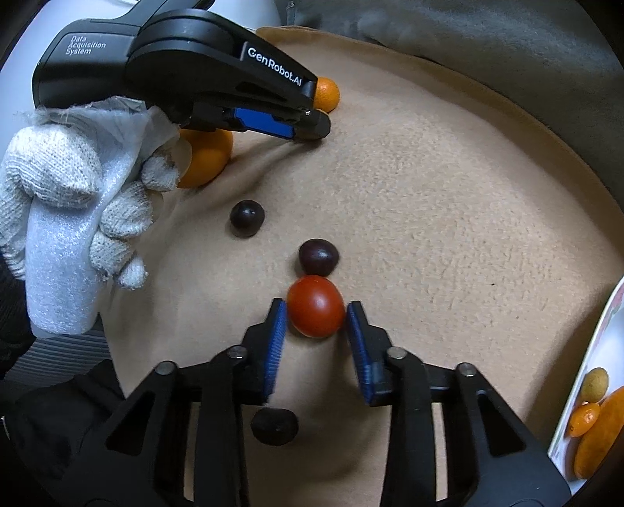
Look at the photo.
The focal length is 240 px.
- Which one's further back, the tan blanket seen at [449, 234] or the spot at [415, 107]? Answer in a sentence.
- When the tan blanket seen at [449, 234] and the spot at [415, 107] are compared by camera distance, the farther is the spot at [415, 107].
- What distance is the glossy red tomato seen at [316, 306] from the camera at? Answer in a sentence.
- Measured from the camera, the glossy red tomato seen at [316, 306] is 4.5 in away.
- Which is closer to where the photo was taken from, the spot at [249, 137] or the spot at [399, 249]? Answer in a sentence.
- For the spot at [249, 137] versus the spot at [399, 249], closer to the camera is the spot at [399, 249].
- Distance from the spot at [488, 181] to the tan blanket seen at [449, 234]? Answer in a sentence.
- Going straight from the tan blanket seen at [449, 234] to the spot at [488, 181] covers 2.1 in.
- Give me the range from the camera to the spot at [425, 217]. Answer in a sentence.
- From the viewpoint of this photo, the spot at [425, 217] is 5.3 in away.
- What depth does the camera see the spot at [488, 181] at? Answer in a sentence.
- From the viewpoint of this photo, the spot at [488, 181] is 4.9 in away.
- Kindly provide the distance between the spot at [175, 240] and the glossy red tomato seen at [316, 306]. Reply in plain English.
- Straight-line distance, the spot at [175, 240] to the glossy red tomato seen at [316, 306]: 5.9 in.
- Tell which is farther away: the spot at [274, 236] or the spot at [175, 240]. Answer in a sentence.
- Seen from the camera, of the spot at [274, 236] and the spot at [175, 240] the further one is the spot at [175, 240].
